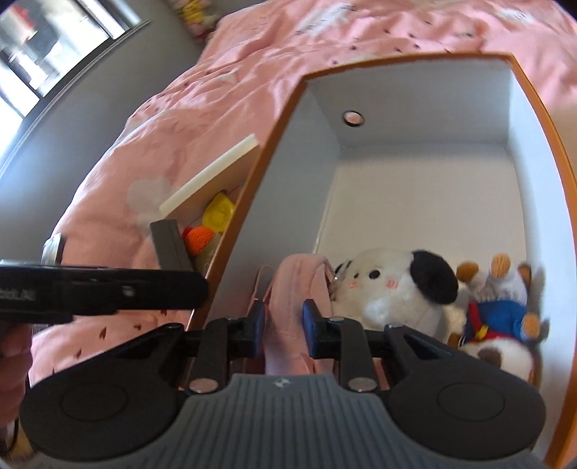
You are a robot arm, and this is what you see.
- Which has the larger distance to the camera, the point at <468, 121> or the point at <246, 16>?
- The point at <246, 16> is the farther one.
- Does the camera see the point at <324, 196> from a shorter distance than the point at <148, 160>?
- yes
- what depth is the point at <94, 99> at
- Around 1111mm.
